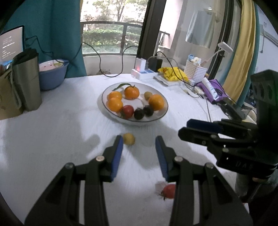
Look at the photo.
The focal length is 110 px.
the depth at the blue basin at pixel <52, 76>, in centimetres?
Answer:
It's about 24.0 centimetres away.
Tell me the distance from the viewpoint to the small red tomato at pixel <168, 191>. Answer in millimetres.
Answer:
It's 126 millimetres away.
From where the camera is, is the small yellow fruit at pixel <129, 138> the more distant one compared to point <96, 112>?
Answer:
no
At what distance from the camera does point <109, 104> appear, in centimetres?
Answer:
Roughly 24.2 centimetres from the viewpoint.
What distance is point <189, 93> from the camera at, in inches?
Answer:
Point <189, 93> sits about 16.5 inches away.
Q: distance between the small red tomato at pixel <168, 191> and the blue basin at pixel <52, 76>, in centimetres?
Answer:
Estimated: 40.9 centimetres.
